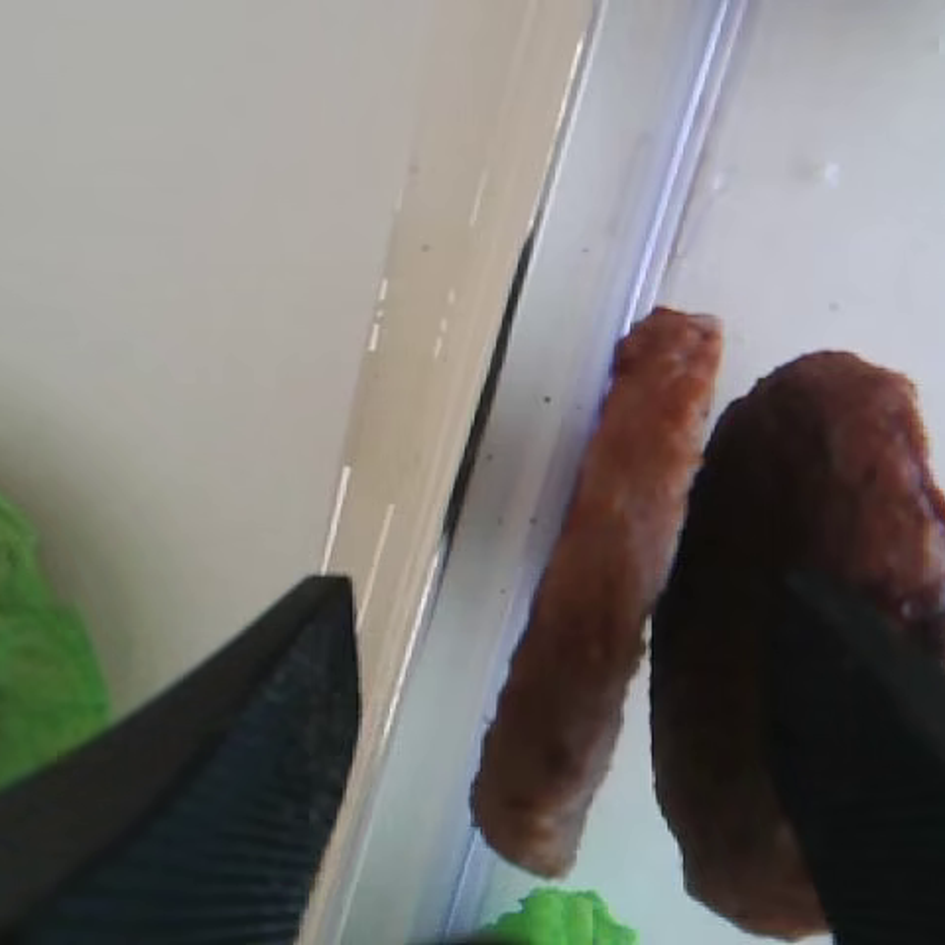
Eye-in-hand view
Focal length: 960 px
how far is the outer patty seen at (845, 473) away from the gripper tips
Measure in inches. About 1.7 inches straight-line.
